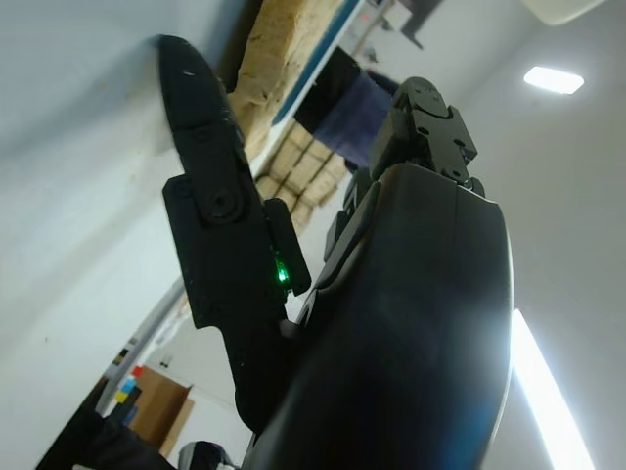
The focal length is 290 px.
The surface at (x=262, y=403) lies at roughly 2.7 in from the camera.
